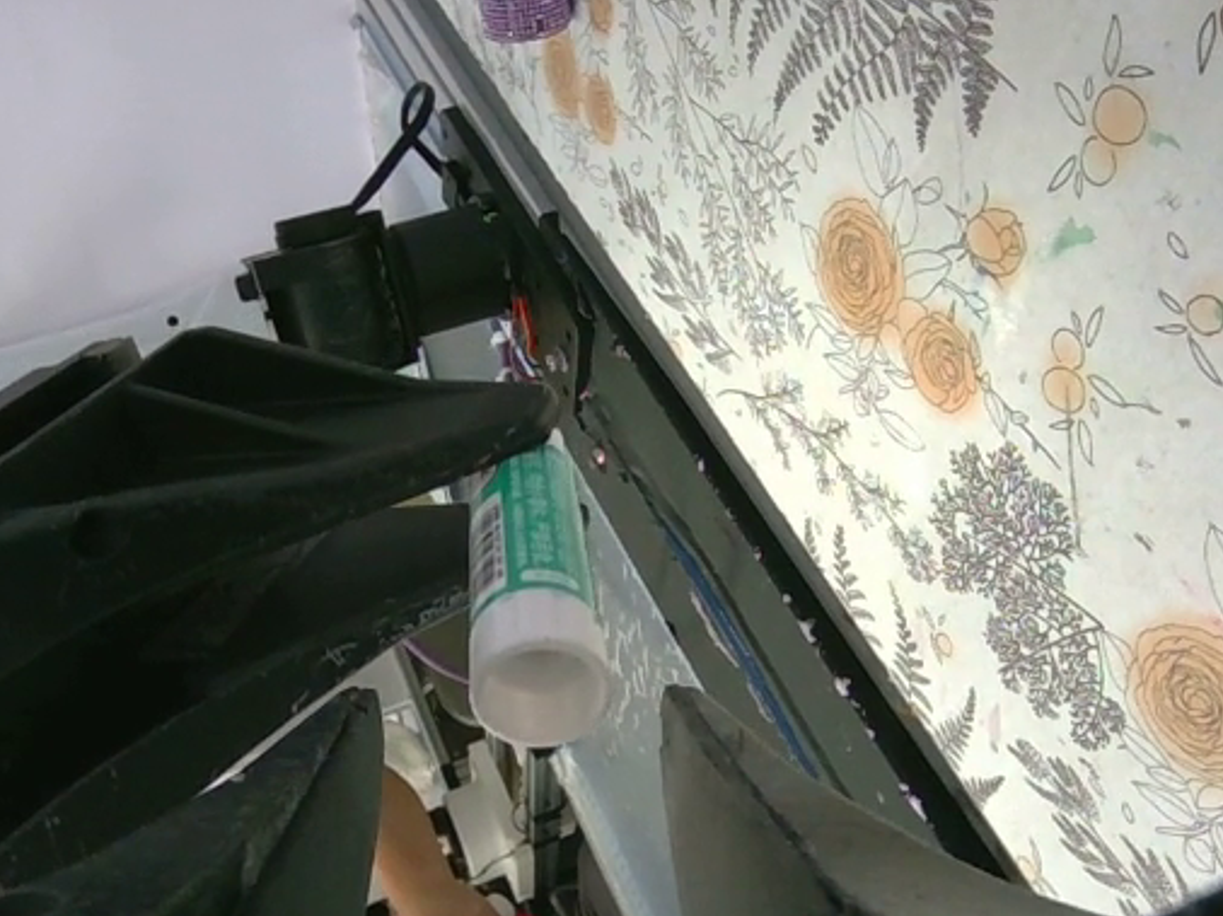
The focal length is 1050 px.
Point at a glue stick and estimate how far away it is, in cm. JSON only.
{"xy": [535, 632], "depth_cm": 14.3}
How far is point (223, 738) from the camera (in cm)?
18.4
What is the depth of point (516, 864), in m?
1.149
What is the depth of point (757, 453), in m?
0.398
